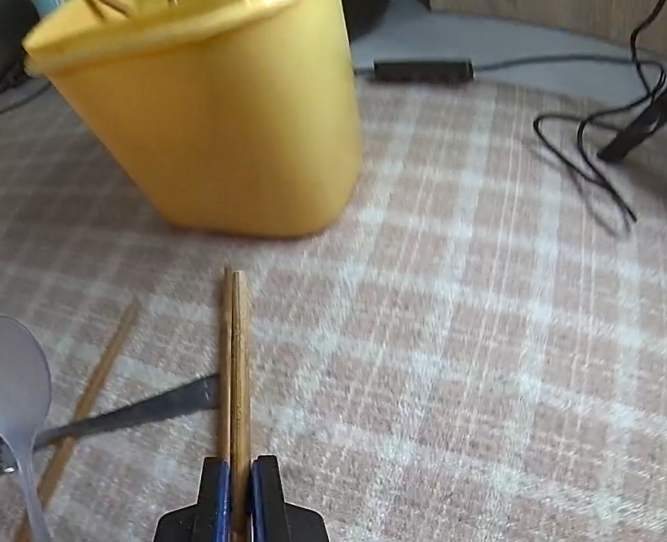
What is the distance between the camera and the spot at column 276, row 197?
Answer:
22.5 centimeters
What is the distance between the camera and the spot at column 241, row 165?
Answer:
20.7 centimeters
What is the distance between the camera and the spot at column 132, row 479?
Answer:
18.6 centimeters
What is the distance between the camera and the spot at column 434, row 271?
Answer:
22.8 centimeters
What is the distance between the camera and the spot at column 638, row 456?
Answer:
16.0 centimeters
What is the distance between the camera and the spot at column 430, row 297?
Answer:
22.0 centimeters
